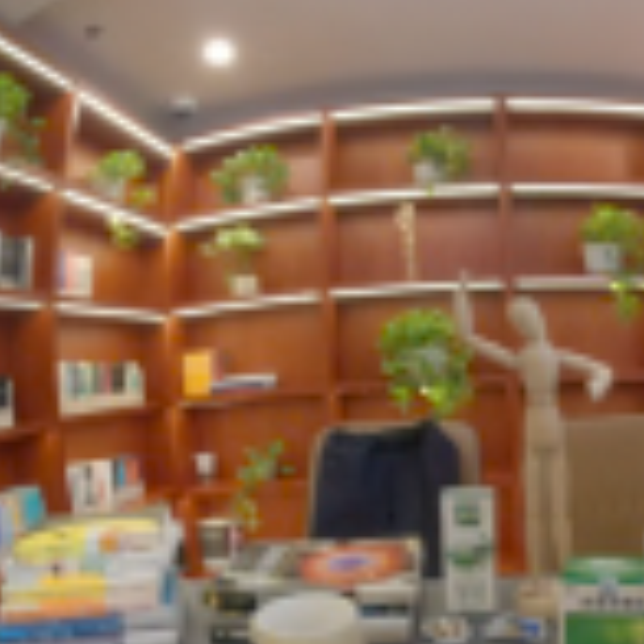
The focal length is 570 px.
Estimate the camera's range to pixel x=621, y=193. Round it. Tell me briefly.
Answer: I'd estimate 2.4 m.
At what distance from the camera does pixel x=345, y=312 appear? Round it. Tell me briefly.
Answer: I'd say 2.7 m.
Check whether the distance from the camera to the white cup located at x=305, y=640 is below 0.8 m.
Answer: yes
